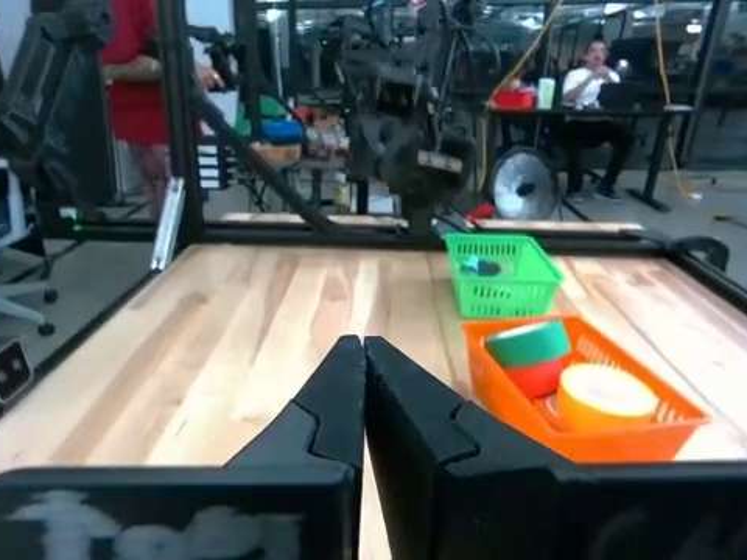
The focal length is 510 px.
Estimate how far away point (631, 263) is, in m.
0.716
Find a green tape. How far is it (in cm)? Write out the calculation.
Pixel: (529, 344)
Endpoints: (492, 354), (566, 335)
Apparent span = √((566 − 492)² + (354 − 335)²) = 76 px
Real span ≈ 5.9 cm
Depth = focal length × real span / apparent span = 510 × 5.9 / 76 = 39.6 cm
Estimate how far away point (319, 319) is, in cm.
57.0
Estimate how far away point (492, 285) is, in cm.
54.4
